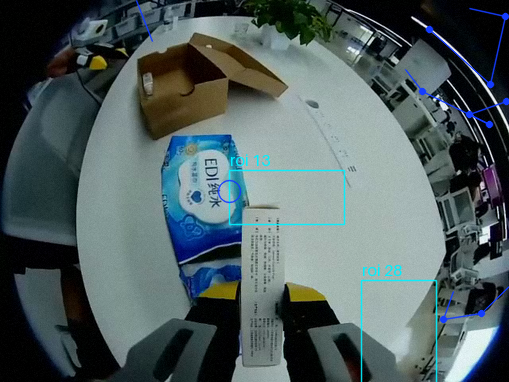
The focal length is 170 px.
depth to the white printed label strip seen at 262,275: 95 millimetres
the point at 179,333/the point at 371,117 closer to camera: the point at 179,333
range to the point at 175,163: 213 millimetres
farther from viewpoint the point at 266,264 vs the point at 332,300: the point at 332,300
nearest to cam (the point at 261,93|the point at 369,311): the point at 369,311
